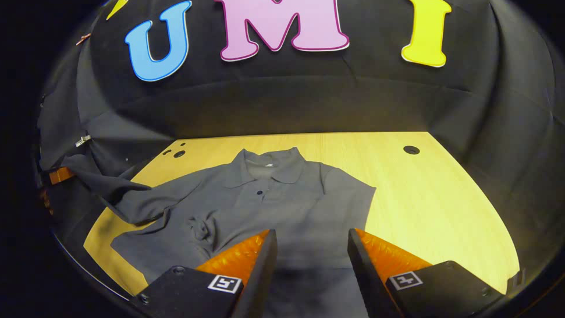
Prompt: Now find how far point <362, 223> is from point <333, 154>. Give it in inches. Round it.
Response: ~11 inches.

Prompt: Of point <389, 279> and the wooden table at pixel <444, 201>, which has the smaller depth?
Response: Point <389, 279>.

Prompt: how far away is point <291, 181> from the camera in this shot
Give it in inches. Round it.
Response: ~18 inches.

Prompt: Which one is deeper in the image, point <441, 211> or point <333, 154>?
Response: Point <333, 154>.

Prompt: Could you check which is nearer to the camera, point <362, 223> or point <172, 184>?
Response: Point <362, 223>.

